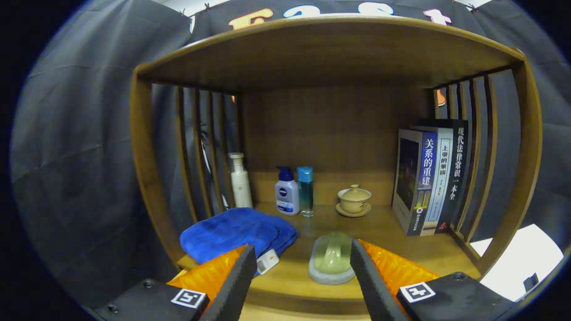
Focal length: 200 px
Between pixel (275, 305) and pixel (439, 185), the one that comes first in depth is pixel (275, 305).
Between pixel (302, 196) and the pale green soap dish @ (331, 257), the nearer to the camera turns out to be the pale green soap dish @ (331, 257).
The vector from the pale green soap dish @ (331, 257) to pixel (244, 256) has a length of 18.9 centimetres.
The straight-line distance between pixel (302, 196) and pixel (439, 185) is 31.7 centimetres.
